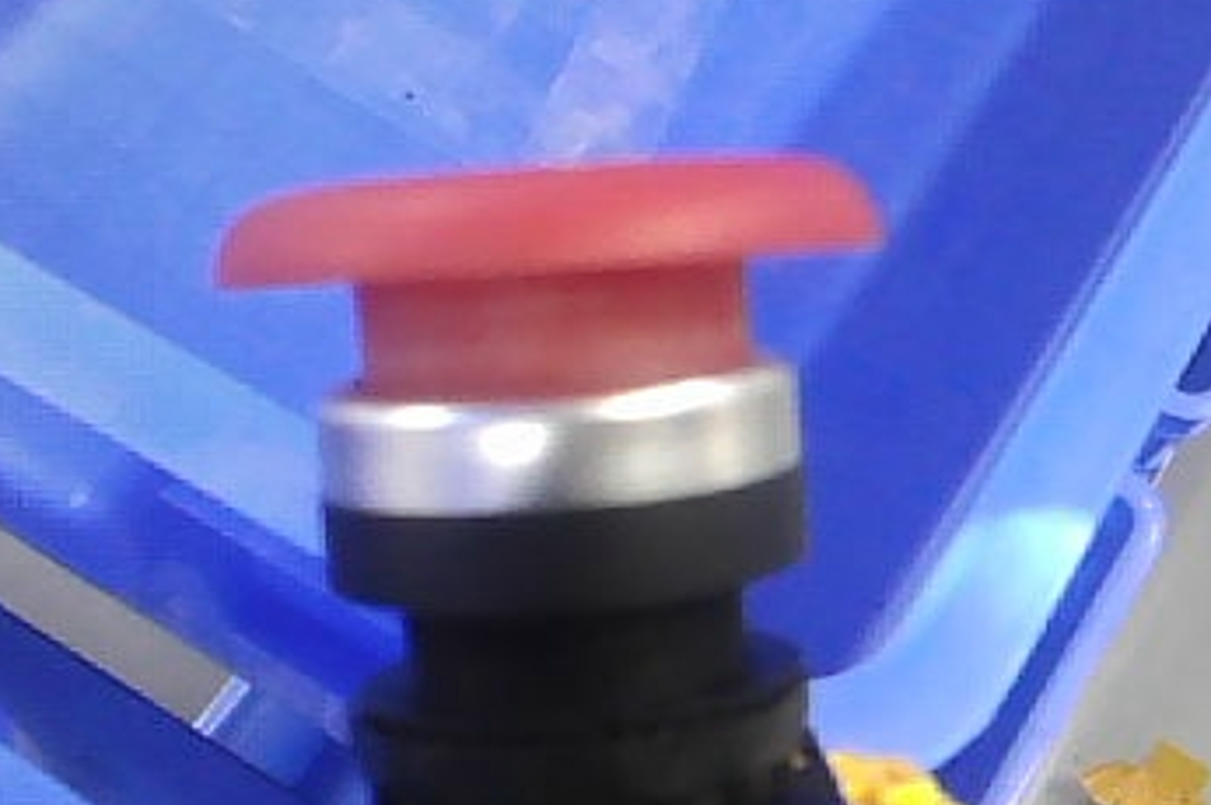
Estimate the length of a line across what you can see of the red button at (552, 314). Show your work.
Actual size ≈ 1.3 cm
Endpoints: (544, 171), (558, 394)
Size in the image = √((558 - 544)² + (394 - 171)²) = 223 px
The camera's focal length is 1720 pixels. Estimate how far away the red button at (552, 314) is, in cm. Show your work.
Depth = focal length × actual size / size in the image = 1720 × 1.3 / 223 = 10.0 cm
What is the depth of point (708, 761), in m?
0.103
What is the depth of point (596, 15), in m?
0.442
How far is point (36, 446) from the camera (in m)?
0.235
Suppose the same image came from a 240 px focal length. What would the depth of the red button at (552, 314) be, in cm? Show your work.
Depth = focal length × actual size / size in the image = 240 × 1.3 / 223 = 1.4 cm
